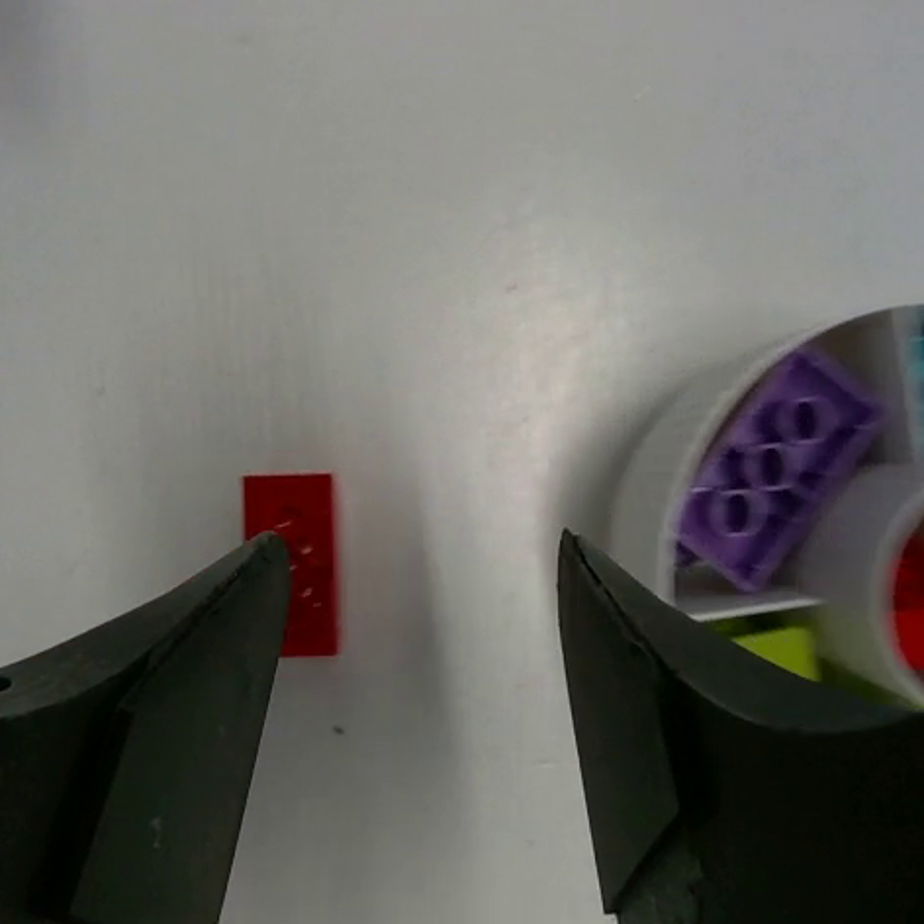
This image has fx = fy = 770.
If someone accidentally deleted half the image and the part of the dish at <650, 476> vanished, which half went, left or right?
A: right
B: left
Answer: A
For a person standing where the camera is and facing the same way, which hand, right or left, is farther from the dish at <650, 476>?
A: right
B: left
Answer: B
